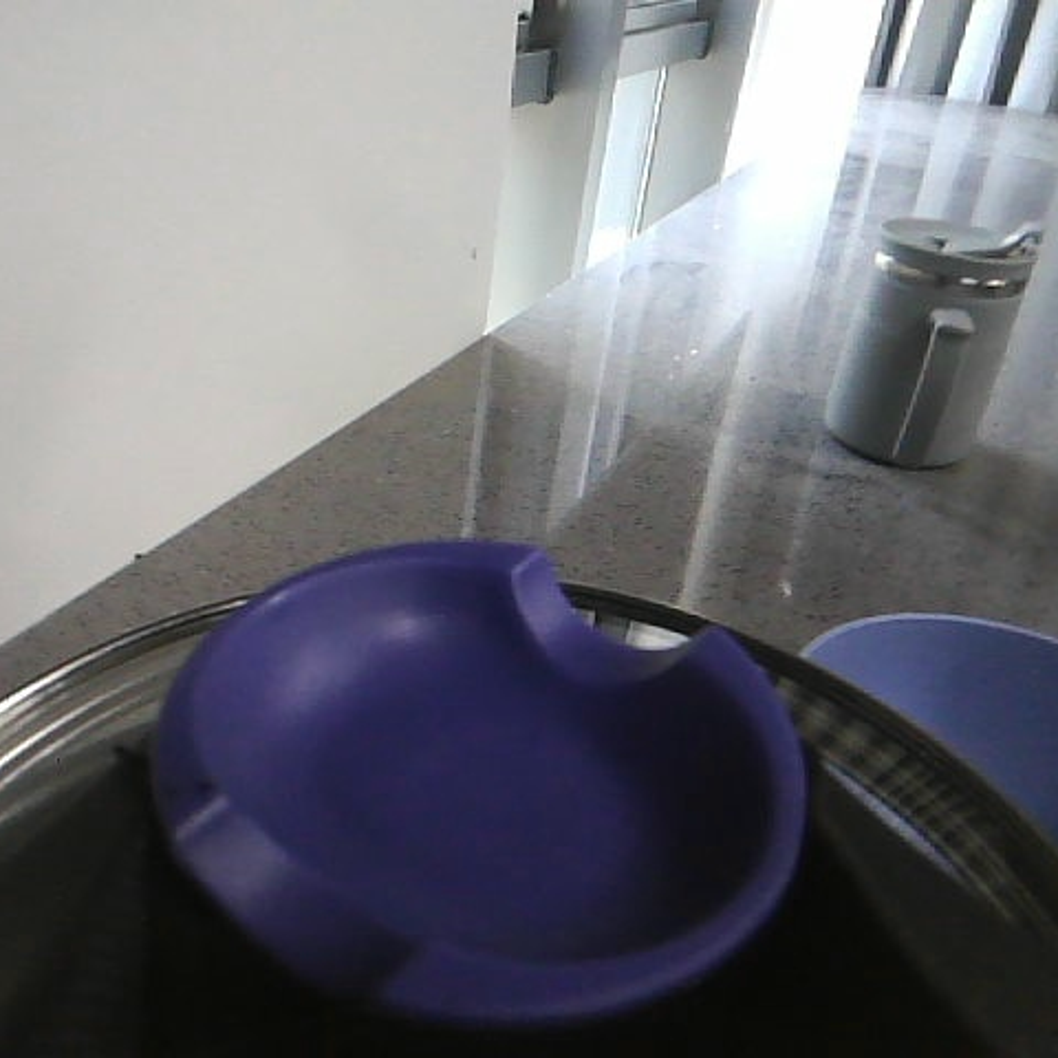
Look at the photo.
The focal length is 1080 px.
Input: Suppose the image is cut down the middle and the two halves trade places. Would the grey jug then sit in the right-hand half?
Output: no
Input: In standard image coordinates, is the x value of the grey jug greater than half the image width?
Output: yes
